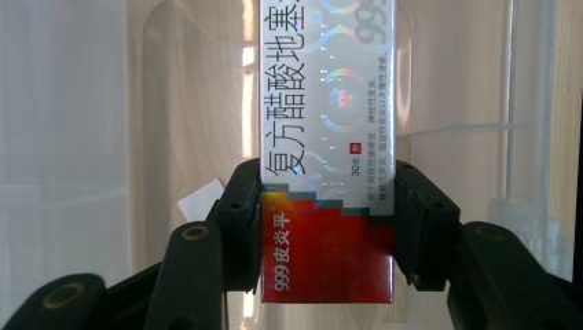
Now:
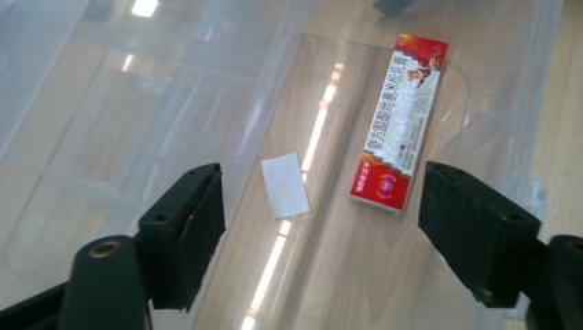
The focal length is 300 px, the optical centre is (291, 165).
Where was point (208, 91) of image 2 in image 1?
[68, 122]
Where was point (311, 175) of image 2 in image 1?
hidden
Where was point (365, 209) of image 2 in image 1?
hidden
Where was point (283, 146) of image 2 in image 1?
[199, 172]
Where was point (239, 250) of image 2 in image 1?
hidden
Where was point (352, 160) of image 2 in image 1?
hidden
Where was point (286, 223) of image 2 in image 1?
hidden
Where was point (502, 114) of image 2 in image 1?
[458, 54]
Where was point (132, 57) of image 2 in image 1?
out of view
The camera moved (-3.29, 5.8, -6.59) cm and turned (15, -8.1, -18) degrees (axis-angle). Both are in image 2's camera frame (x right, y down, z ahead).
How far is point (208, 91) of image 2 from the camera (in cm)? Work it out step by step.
Same point in image 1: (68, 122)
Lens distortion: small
Without the rotation = (68, 122) rotated by (-15, 8.1, 18) degrees = (142, 147)
Disparity in x = 142 - 208 = -66 px
Pixels from centre = 142 - 291 = -149 px
Depth = (focal length * move right - pixels from centre * move ahead) / disparity = (300 * (-3.29) - (-149) * (-6.59)) / (-66) = (-987 - 981.91) / (-66) = -1968.91 / (-66) = 29.8 cm
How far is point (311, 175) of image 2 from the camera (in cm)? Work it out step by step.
Same point in image 1: hidden, so can't triangulate
Depth ~ 25.4 cm
